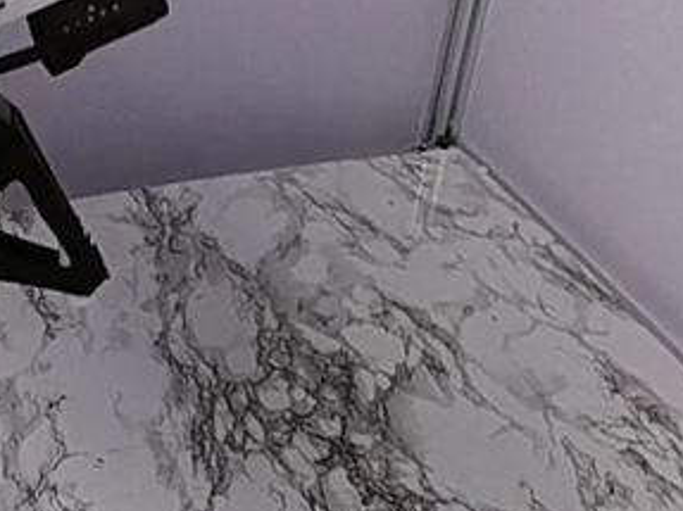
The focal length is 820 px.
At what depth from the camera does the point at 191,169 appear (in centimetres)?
84.6

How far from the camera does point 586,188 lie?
0.775m

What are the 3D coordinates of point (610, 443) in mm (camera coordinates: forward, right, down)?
(563, 195, 135)

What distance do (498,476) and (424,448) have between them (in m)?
0.053

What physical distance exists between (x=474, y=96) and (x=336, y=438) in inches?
20.05

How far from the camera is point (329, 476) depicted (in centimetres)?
50.8

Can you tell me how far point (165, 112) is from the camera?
79.8 cm

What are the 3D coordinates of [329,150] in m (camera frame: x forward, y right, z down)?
(0.918, -0.013, -0.117)

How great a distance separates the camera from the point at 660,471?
0.545 meters

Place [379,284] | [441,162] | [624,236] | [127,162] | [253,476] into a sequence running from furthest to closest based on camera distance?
[441,162]
[127,162]
[624,236]
[379,284]
[253,476]

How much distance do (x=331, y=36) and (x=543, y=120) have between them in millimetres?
234

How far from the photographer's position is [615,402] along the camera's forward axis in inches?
23.58

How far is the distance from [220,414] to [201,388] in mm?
29

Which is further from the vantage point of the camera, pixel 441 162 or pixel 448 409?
pixel 441 162

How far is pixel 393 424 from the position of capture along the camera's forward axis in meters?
0.555

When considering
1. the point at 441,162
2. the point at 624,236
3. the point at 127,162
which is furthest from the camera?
the point at 441,162

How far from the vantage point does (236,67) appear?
0.808 meters

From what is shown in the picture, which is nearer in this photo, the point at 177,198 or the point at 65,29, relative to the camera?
the point at 65,29

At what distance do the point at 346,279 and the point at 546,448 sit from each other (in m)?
0.223

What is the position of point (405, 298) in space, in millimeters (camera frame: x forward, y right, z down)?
(673, 53, 35)

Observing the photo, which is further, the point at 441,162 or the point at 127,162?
the point at 441,162

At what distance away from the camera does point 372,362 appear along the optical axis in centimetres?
60.1

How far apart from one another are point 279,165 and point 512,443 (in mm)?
454
